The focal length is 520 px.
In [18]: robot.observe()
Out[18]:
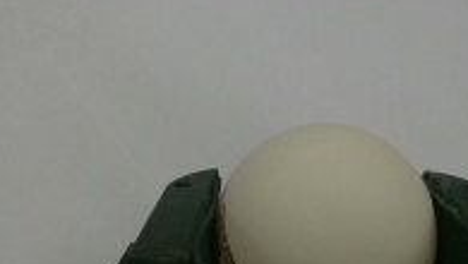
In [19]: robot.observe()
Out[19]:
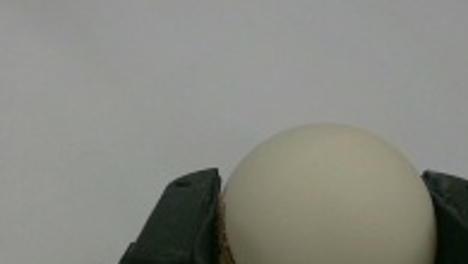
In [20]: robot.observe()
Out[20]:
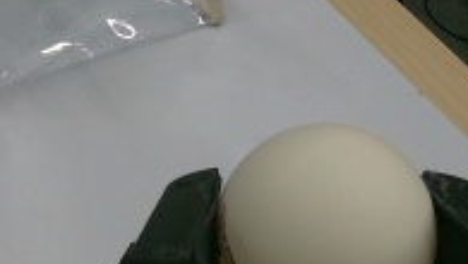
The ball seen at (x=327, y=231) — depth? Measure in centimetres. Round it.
8

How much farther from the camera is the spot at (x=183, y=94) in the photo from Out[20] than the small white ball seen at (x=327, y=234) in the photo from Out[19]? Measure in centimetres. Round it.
27

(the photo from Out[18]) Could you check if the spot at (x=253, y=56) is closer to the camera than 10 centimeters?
No.

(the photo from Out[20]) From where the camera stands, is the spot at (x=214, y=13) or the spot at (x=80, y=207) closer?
spot at (x=80, y=207)

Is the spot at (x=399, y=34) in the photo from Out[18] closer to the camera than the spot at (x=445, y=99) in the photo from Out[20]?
Yes.

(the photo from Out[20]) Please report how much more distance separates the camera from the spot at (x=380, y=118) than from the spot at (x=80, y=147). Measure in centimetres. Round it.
6

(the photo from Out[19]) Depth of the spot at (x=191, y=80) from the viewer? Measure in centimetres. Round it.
21

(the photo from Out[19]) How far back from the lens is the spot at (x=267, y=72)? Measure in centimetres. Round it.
22

